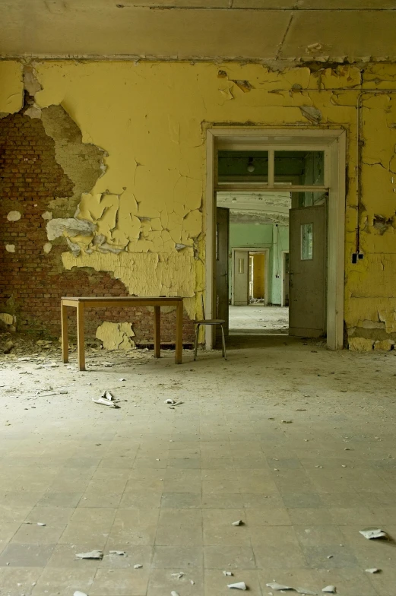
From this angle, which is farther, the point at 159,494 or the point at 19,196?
the point at 19,196

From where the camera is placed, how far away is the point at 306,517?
1.83 meters

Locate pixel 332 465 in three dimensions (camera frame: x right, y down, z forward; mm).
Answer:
(666, 829, 2352)

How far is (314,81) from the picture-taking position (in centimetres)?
599

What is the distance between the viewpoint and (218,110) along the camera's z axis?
5.98 m

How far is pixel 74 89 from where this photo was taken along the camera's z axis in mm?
5941

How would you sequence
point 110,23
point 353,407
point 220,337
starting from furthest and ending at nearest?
point 220,337
point 110,23
point 353,407

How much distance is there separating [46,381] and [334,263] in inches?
152

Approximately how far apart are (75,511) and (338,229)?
16.7ft

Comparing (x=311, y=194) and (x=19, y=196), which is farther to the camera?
(x=311, y=194)

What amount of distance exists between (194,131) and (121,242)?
5.47 ft

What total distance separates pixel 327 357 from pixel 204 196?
2.49 m

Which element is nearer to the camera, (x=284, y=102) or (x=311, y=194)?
(x=284, y=102)

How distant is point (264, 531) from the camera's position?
5.64ft

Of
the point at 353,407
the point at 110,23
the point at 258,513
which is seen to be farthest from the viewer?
the point at 110,23

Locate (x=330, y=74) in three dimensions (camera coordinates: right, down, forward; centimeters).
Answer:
(167, -281, 598)

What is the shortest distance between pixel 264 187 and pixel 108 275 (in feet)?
7.65

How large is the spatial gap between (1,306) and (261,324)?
214 inches

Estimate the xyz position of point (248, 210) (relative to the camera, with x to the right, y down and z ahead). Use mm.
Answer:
(1570, -2707, 14656)

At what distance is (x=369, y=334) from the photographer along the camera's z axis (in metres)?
6.14

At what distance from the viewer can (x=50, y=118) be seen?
5.95 m

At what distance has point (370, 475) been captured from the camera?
2232 millimetres

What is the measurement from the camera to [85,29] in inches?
214
